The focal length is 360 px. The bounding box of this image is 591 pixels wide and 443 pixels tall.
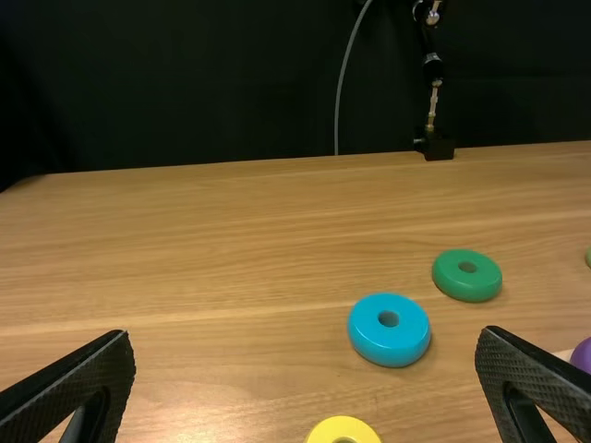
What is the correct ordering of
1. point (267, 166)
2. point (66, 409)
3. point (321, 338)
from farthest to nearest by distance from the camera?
point (267, 166)
point (321, 338)
point (66, 409)

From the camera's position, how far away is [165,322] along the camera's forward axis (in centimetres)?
30.1

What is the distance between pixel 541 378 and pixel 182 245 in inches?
14.82

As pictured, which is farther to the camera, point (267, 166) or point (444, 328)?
point (267, 166)

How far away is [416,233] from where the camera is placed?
15.82 inches

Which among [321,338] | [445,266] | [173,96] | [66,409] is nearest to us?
[66,409]

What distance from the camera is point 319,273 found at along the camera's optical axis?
35.0cm

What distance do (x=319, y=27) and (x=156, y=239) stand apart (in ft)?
1.445

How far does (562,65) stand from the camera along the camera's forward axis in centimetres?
67.1

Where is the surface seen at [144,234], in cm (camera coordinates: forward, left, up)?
(41.9, 18.0, -1.8)

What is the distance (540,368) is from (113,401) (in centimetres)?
8.2

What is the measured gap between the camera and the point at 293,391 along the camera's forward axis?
24.3 centimetres

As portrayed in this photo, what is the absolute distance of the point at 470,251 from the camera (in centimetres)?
34.0

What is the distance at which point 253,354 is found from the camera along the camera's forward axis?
0.271m

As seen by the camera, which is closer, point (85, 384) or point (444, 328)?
point (85, 384)

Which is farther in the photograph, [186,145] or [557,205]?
[186,145]

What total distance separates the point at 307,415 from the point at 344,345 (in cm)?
6.2

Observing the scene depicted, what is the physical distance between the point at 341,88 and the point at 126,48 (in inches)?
14.59

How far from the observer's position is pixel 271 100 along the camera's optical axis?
0.653 metres

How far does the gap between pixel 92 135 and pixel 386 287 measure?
60.5 centimetres

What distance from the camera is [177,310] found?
313 millimetres

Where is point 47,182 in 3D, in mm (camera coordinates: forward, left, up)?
(562, 395, 59)

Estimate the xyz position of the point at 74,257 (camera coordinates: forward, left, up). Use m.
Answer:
(0.386, 0.242, -0.041)
